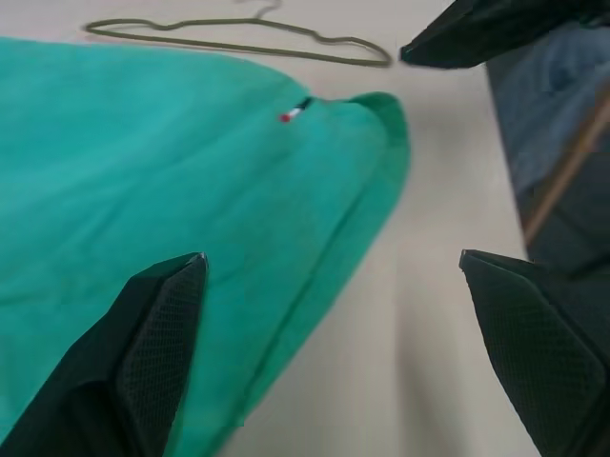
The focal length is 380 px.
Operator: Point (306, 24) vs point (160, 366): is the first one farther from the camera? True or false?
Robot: True.
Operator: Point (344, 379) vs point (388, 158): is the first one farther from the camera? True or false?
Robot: False.
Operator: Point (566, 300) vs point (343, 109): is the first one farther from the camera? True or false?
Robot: False.
